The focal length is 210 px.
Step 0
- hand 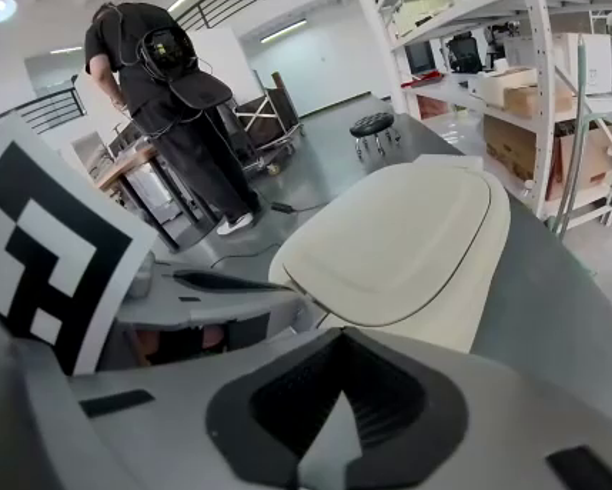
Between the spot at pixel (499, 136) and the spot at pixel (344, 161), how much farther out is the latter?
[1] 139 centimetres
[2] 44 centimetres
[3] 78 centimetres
[3] 78 centimetres

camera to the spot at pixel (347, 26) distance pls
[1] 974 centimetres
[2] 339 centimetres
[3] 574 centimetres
[2] 339 centimetres

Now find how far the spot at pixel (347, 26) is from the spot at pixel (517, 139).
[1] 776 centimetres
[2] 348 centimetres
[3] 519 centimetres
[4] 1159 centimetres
[3] 519 centimetres

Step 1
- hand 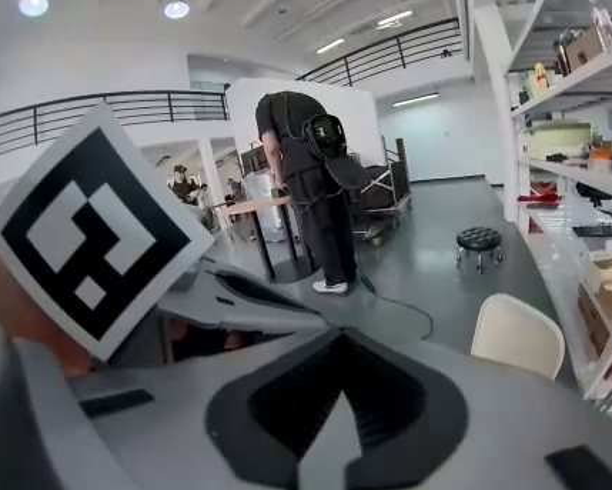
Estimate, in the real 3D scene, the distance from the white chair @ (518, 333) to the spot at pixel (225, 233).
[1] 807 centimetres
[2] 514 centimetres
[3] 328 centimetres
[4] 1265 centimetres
[2] 514 centimetres

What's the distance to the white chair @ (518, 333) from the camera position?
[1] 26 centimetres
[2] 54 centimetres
[1] 26 centimetres

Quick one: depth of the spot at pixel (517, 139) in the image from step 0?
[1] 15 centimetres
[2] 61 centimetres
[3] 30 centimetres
[2] 61 centimetres

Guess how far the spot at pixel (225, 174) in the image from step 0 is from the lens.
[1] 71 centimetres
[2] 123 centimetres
[2] 123 centimetres

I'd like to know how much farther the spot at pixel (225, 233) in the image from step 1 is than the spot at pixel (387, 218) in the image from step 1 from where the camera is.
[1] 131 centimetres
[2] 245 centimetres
[2] 245 centimetres

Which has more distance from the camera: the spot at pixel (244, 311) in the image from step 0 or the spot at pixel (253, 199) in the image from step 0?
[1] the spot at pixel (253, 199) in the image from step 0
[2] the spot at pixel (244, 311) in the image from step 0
[1] the spot at pixel (253, 199) in the image from step 0

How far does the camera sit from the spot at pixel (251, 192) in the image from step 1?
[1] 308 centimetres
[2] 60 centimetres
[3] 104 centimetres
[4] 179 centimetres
[1] 308 centimetres

